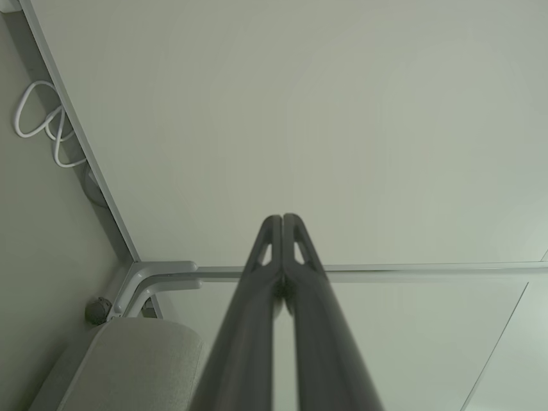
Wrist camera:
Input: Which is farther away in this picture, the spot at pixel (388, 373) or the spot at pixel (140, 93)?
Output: spot at pixel (388, 373)
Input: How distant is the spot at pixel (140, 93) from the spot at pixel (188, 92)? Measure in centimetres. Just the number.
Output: 9.9
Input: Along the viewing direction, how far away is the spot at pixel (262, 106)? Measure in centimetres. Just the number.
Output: 64.1
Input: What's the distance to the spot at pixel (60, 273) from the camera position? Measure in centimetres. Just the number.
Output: 73.1
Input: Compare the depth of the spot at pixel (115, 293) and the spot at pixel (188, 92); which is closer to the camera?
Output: spot at pixel (188, 92)
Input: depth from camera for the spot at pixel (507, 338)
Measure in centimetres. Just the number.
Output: 100.6
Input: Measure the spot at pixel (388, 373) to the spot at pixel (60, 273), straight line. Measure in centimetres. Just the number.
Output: 114.8
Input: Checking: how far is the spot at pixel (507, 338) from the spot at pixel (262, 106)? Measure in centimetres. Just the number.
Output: 111.5
